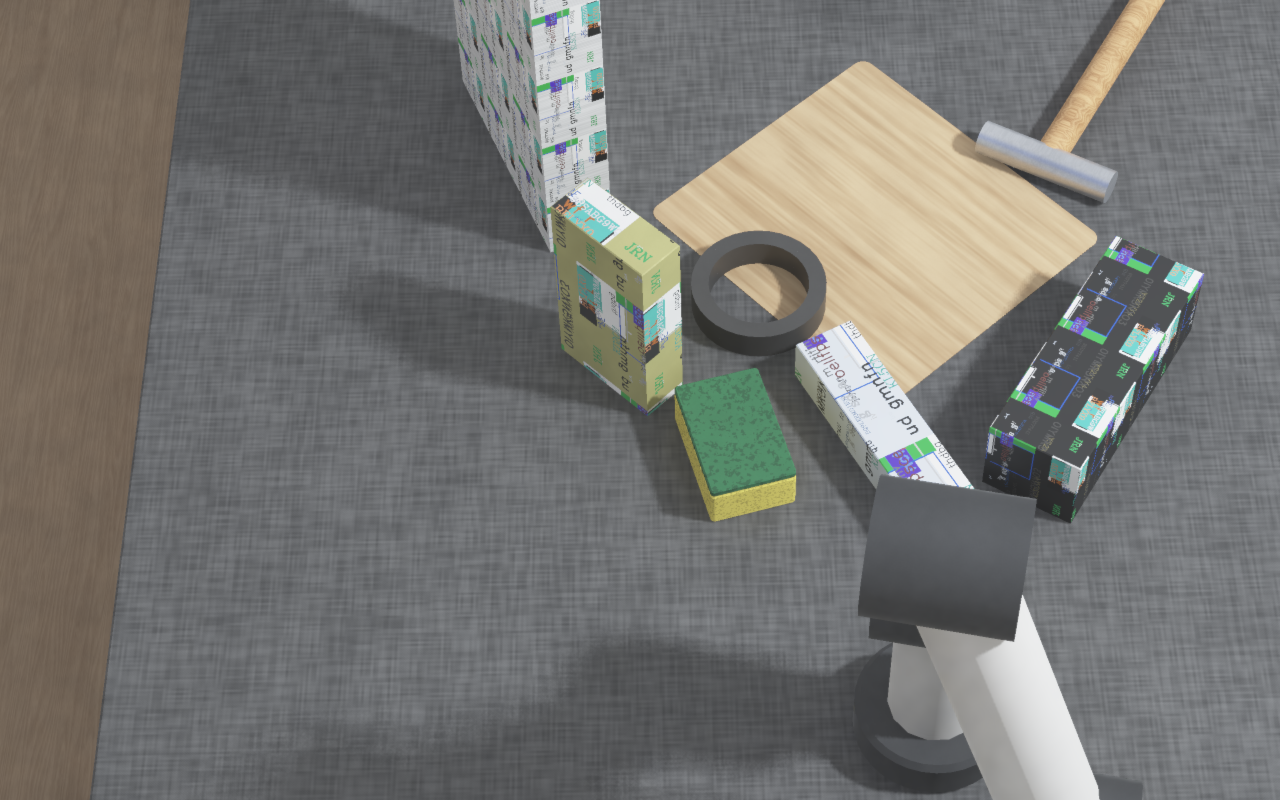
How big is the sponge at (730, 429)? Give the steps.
Physical span ~ 10.5 cm
Edges: (712, 378), (758, 510)
Span in the image = sqrt((758 - 712)**2 + (510 - 378)**2) = 140 px
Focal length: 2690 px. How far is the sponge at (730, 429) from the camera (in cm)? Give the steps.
Distance from the camera = focal length * physical span / span in the image = 2690 * 10.5 / 140 = 201.8 cm
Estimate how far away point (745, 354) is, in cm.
202.2
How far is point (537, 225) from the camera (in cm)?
209.9
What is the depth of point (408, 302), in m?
2.061
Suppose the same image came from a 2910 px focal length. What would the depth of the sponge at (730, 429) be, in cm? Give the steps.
Distance from the camera = focal length * physical span / span in the image = 2910 * 10.5 / 140 = 218.2 cm
